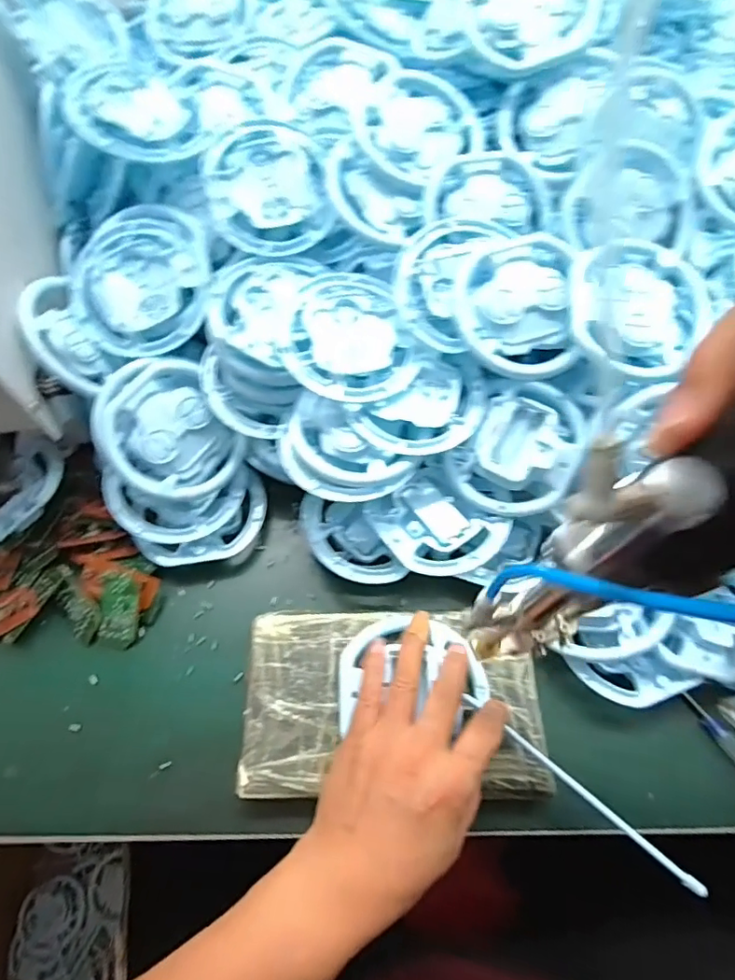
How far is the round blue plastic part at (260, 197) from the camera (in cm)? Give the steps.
Endpoints: (268, 121), (268, 257)
Physical size ≈ 10.5 cm
Size in pixels = 257 - 121 = 136 px
Focal length ≈ 540 px
Distance = focal length · physical size / size in pixels = 540 · 10.5 / 136 = 41.7 cm
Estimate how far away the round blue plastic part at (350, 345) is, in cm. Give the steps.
Endpoints: (279, 349), (419, 349)
Physical size ≈ 10.2 cm
Size in pixels = 419 - 279 = 140 px
Distance = focal length · physical size / size in pixels = 540 · 10.2 / 140 = 39.3 cm
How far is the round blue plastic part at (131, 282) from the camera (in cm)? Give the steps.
Endpoints: (137, 205), (137, 358)
Physical size ≈ 12.1 cm
Size in pixels = 358 - 205 = 153 px
Distance = focal length · physical size / size in pixels = 540 · 12.1 / 153 = 42.7 cm
